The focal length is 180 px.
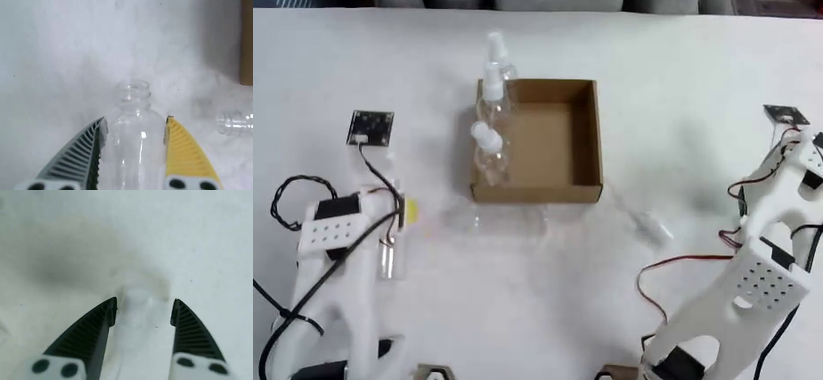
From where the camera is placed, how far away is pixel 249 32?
140 mm

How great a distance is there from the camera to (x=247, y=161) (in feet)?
0.505

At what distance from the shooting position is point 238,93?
0.155m

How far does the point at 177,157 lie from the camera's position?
93 mm

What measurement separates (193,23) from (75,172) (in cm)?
15.0

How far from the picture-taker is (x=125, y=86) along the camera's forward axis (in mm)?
159

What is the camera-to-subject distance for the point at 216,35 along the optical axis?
15.7 cm

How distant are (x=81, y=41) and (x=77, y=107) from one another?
61mm

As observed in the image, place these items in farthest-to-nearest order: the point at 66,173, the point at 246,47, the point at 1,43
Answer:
the point at 1,43, the point at 246,47, the point at 66,173

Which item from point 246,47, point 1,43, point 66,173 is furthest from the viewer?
point 1,43

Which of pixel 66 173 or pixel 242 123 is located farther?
pixel 242 123

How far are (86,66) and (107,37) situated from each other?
33mm

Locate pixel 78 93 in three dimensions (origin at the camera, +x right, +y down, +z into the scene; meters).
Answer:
(-0.044, -0.002, 0.166)

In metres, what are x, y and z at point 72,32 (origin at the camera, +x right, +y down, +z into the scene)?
(-0.050, -0.059, 0.167)

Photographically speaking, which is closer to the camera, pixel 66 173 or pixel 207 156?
pixel 66 173

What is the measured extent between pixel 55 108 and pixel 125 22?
102 mm

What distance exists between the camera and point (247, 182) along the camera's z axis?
6.05 inches

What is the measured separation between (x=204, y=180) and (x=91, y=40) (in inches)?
5.55

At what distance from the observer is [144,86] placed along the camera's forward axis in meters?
0.159

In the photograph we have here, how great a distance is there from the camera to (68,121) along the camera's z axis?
0.546 ft

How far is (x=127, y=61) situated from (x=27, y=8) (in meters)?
0.110

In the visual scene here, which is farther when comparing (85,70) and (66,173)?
(85,70)

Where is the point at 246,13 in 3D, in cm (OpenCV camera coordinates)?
(9.6, -6.5, 14.1)
